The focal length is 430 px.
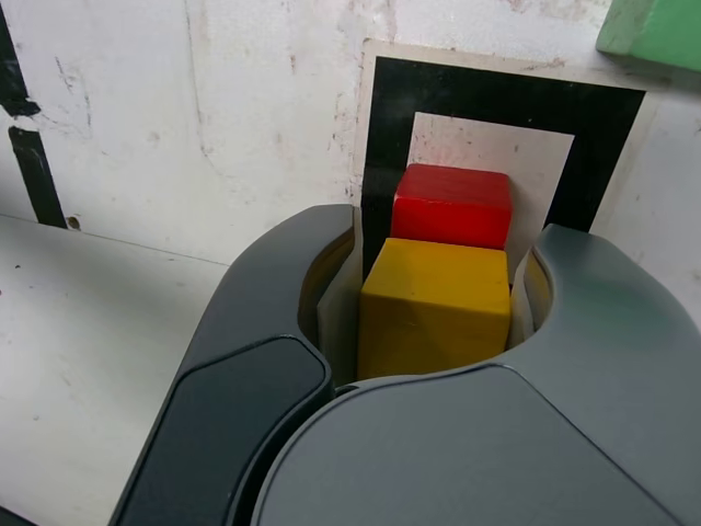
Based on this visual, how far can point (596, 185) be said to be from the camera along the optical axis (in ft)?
0.549

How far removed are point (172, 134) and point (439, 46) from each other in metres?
0.125

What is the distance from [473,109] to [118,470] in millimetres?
400

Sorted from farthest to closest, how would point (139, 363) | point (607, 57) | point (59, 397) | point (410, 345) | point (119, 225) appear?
point (59, 397) > point (139, 363) > point (119, 225) > point (607, 57) > point (410, 345)

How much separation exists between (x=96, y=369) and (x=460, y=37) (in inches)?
12.23

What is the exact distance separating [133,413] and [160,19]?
274mm

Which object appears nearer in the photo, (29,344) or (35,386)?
(29,344)

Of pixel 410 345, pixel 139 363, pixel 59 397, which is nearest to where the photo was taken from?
pixel 410 345

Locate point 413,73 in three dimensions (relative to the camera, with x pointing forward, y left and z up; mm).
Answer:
(163, -25, 73)

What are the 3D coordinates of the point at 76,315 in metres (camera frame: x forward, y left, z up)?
(0.281, 0.179, -0.034)

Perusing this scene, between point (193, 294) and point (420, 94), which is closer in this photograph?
point (420, 94)

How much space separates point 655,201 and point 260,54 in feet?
0.547

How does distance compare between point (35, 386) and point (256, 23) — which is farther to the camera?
point (35, 386)

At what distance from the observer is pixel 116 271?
0.252 meters

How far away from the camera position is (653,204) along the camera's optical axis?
0.166 meters

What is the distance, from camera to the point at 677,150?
15.5 centimetres

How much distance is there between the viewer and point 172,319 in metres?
0.261

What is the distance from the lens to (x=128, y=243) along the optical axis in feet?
0.787

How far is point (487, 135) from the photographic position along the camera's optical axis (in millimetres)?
168

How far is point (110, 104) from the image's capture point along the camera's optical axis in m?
0.200

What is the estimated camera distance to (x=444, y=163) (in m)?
0.177

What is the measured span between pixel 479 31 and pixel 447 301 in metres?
0.103

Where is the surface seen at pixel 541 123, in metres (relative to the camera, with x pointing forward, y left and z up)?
(0.161, -0.074, 0.053)
